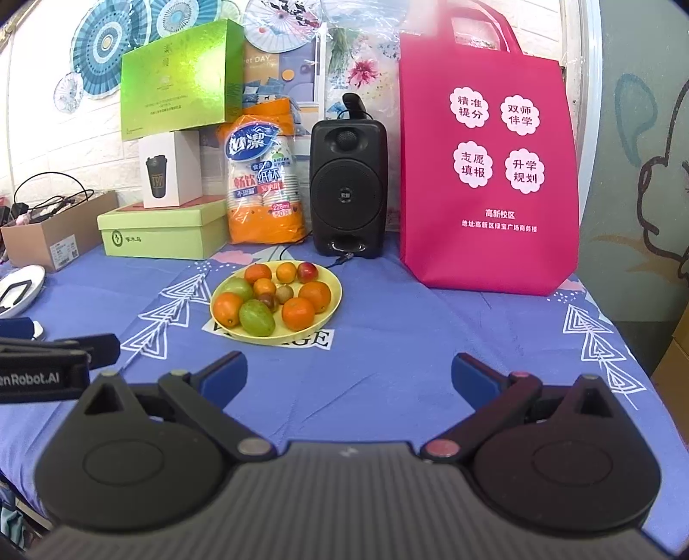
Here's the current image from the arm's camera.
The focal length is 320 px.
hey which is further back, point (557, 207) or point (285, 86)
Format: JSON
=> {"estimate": "point (285, 86)"}
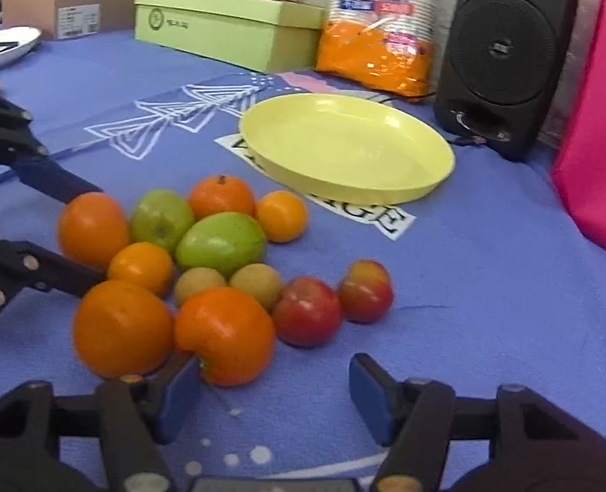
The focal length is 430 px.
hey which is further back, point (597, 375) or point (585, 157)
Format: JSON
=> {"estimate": "point (585, 157)"}
